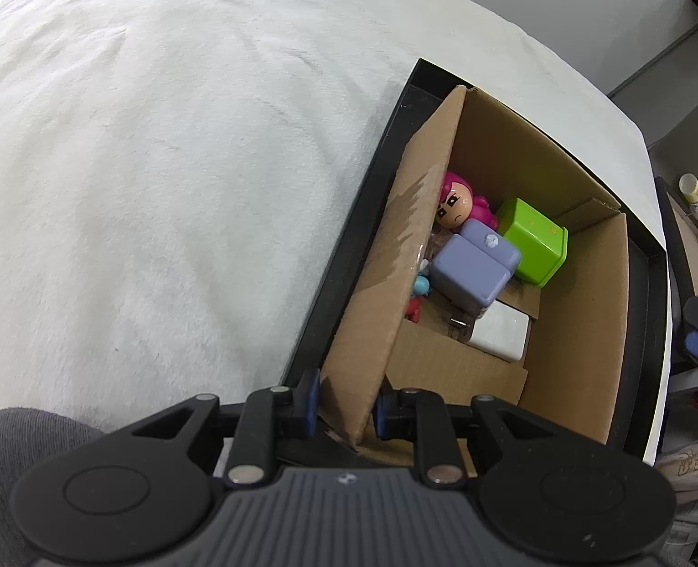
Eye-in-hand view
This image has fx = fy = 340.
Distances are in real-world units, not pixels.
A straight line from the point at x=435, y=293 to the point at x=622, y=214 would be 15.0 cm long.
The distance between the lens and the point at x=219, y=326 is 18.3 cm.
In the comparison between the point at x=599, y=157 and the point at x=300, y=284, the closer to the camera is the point at x=300, y=284.
The point at x=306, y=127 lies at roughly 23.0 cm from the camera.
Out of the point at x=622, y=214 and the point at x=526, y=36, the one further from the camera is the point at x=526, y=36.
From the lens, the point at x=435, y=293 is about 20.8 cm away.
